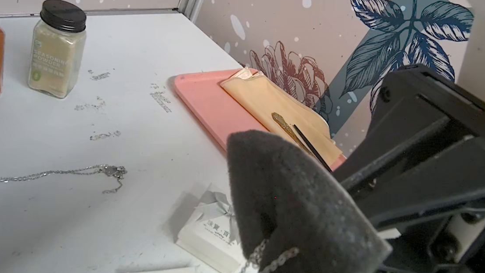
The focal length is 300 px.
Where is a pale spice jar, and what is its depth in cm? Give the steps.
Position in the image: (59, 39)
Edge pixels: (48, 93), (66, 2)
Size in pixels = √((66 − 48)² + (93 − 2)²) = 93 px
Physical size ≈ 11.0 cm
Distance from the camera = focal length × physical size ÷ size in pixels = 300 × 11.0 ÷ 93 = 35.5 cm
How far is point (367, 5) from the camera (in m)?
0.642
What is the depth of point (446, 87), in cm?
13.8
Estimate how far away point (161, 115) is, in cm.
46.5
